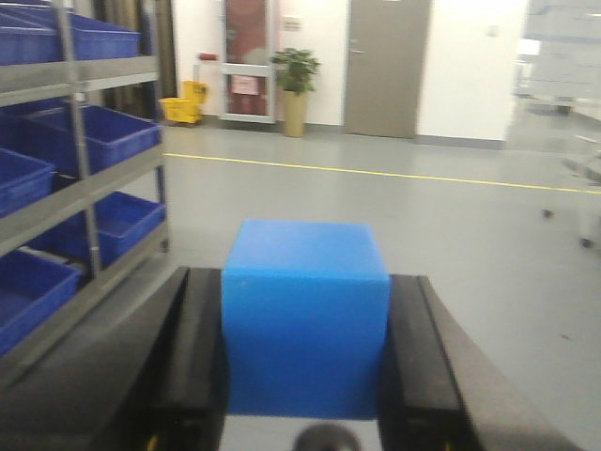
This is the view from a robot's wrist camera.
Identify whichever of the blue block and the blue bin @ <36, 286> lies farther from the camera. That's the blue bin.
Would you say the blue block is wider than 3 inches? no
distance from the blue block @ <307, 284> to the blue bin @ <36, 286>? About 70.9 inches, straight-line.
